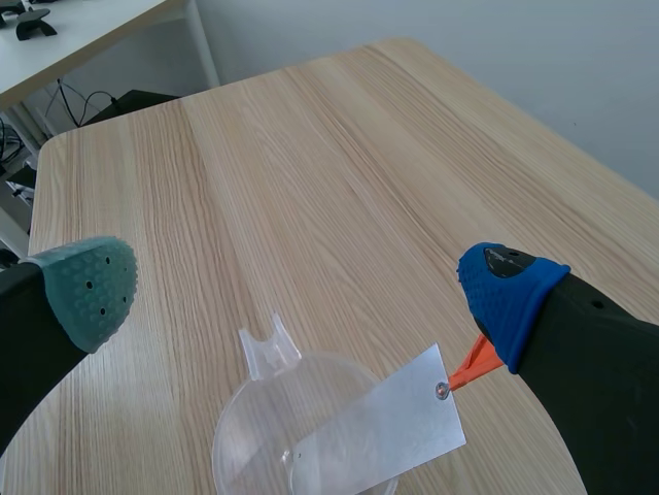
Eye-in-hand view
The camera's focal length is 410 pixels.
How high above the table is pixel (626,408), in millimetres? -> roughly 232 millimetres
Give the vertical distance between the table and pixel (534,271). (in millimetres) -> roughly 228 millimetres
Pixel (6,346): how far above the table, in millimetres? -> roughly 239 millimetres
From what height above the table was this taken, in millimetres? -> roughly 302 millimetres
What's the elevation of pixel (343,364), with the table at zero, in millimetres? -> roughly 0 millimetres
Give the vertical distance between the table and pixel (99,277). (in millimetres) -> roughly 230 millimetres
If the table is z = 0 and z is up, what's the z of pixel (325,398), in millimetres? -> roughly 0 millimetres
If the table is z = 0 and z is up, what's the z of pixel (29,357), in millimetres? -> roughly 232 millimetres
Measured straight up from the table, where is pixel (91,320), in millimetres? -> roughly 225 millimetres
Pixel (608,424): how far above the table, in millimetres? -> roughly 226 millimetres
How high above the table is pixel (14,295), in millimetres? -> roughly 244 millimetres
